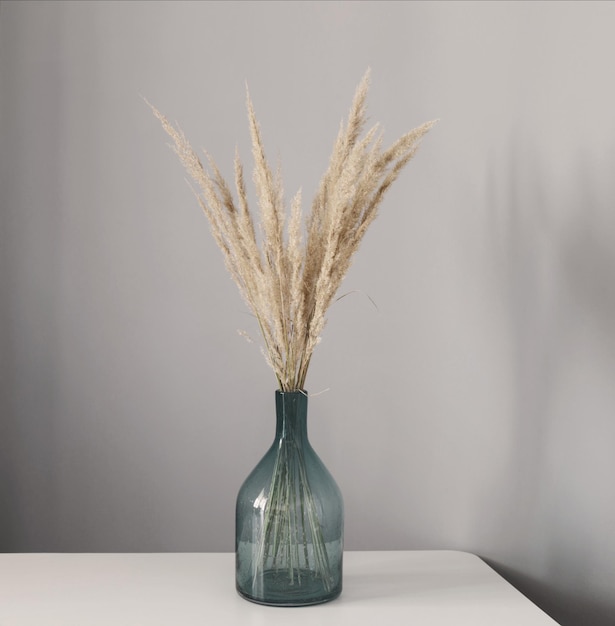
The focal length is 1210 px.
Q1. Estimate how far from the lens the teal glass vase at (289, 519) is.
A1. 1.57 m.

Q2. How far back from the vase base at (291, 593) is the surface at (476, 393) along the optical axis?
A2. 0.29 m.

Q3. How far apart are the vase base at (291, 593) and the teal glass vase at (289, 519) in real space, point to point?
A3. 0.10 m.

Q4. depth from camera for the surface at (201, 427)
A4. 1.90 m.

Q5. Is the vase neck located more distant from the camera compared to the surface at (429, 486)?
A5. No.

